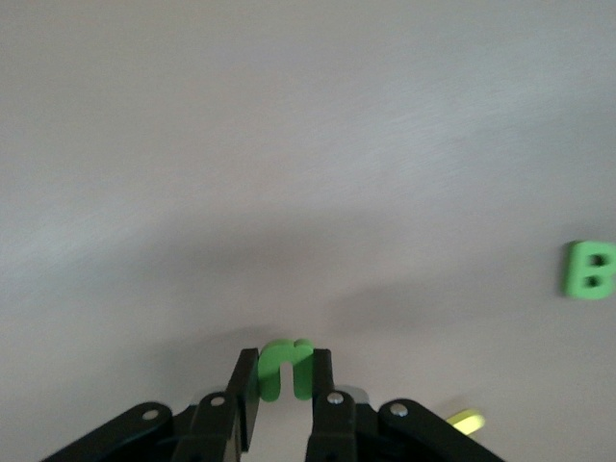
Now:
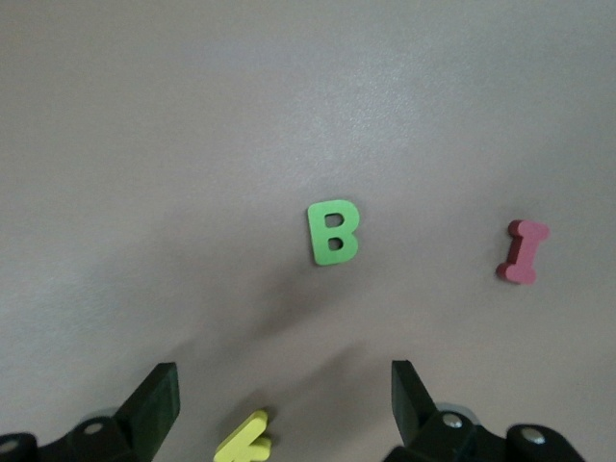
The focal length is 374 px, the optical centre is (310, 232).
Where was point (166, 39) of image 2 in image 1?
[454, 75]
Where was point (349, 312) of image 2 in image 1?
[548, 352]
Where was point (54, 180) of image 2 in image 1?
[322, 176]
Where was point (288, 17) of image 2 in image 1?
[567, 78]
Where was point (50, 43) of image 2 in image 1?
[353, 57]
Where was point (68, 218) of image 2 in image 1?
[325, 212]
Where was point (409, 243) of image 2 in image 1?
out of view
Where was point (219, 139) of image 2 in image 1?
[477, 173]
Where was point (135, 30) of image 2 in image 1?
[429, 60]
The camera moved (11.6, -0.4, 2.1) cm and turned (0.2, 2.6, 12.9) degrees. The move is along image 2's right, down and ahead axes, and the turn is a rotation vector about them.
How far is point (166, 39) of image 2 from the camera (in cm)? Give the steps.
In image 1: (454, 75)
Lens distortion: small
Corrected for the turn = (454, 75) rotated by (-0.2, -2.6, -12.9) degrees = (397, 53)
Parallax in x = 397 - 166 = 231 px
Pixels from centre = 397 - 310 = 87 px
Depth = (focal length * move right - pixels from centre * move ahead) / parallax = (374 * 11.6 - 87 * 2.1) / 231 = (4338.4 - 182.7) / 231 = 4155.7 / 231 = 18.0 cm
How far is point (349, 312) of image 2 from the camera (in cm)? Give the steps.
In image 1: (548, 352)
Lens distortion: small
Corrected for the turn = (548, 352) rotated by (-0.2, -2.6, -12.9) degrees = (545, 297)
Parallax in x = 545 - 349 = 196 px
Pixels from centre = 545 - 310 = 235 px
Depth = (focal length * move right - pixels from centre * move ahead) / parallax = (374 * 11.6 - 235 * 2.1) / 196 = (4338.4 - 493.5) / 196 = 3844.9 / 196 = 19.6 cm
